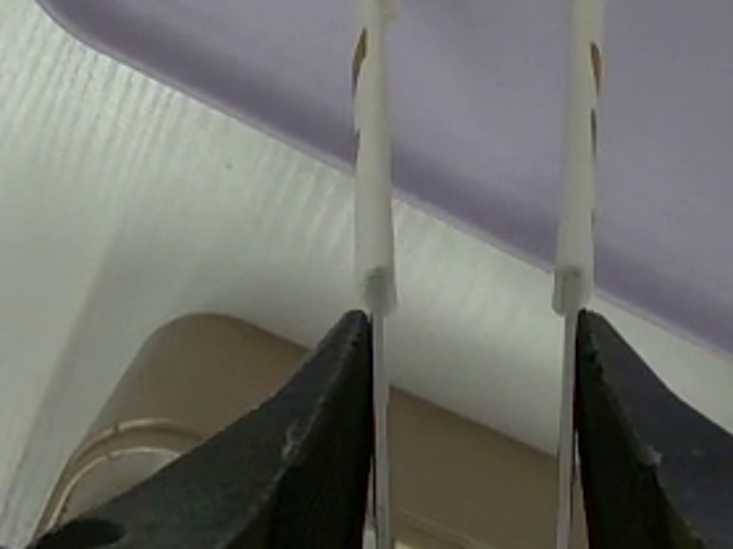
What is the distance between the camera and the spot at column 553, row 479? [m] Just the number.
0.270

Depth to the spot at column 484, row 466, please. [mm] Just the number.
261

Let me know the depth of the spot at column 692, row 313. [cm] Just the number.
26.0

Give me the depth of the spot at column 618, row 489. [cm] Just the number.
9.5

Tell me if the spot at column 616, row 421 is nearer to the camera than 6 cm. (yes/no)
no

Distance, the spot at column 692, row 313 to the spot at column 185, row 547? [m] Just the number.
0.210

